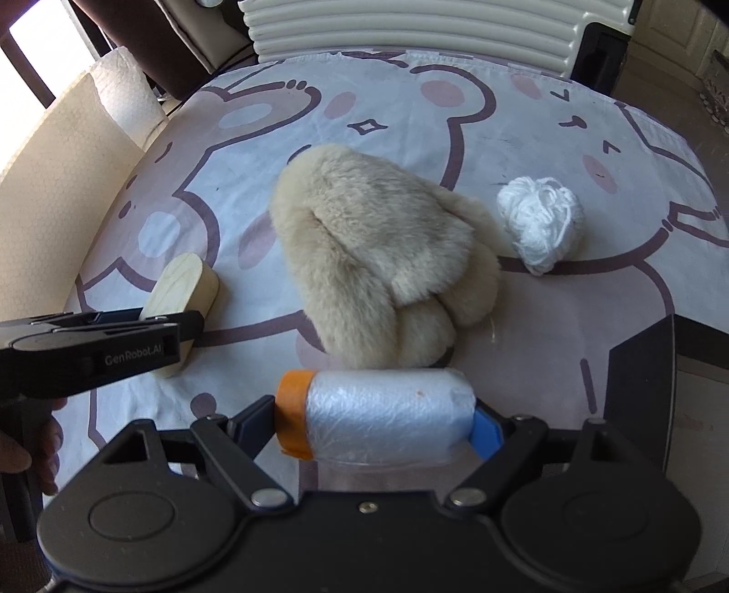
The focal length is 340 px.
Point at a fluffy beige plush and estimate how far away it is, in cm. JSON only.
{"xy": [378, 256], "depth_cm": 15.2}
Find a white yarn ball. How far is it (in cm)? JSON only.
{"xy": [540, 221], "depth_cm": 17.6}
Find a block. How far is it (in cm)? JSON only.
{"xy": [182, 288], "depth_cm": 20.1}
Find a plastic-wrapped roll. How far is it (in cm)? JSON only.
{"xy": [387, 406], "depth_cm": 11.1}
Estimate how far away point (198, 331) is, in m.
0.20
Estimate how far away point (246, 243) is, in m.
0.24
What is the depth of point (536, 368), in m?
0.19
